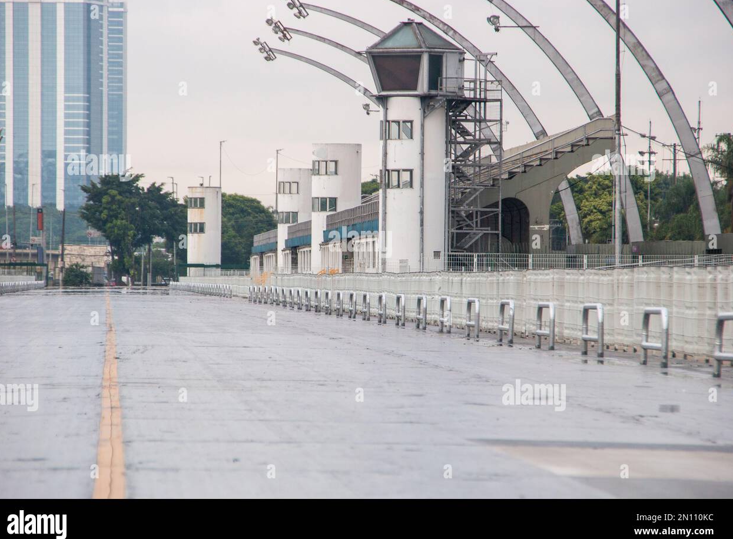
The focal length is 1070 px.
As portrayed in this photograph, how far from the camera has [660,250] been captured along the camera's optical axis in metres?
61.3

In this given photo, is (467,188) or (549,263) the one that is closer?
(549,263)

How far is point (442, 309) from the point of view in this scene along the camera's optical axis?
101ft

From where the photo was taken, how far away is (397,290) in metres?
40.2

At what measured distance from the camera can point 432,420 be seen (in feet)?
36.6

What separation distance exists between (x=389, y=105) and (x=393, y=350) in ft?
140

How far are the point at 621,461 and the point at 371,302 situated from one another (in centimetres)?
3521

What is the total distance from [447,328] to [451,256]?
101ft

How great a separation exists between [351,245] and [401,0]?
2832cm

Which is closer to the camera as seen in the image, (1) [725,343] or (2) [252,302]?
(1) [725,343]

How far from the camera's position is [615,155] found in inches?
1607

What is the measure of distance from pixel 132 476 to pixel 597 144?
6054cm

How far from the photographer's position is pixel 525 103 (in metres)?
68.0

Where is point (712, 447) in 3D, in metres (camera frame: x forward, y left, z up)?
(9.74, -3.15, -1.62)

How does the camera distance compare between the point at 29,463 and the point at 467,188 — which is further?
the point at 467,188

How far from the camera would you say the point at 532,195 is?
69.8 meters

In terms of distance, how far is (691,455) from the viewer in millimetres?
9243

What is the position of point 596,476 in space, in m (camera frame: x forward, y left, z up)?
(8.04, -1.73, -1.56)

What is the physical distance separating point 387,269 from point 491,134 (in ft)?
45.7

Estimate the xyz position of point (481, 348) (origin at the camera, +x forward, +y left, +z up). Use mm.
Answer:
(23468, -2534, -1732)
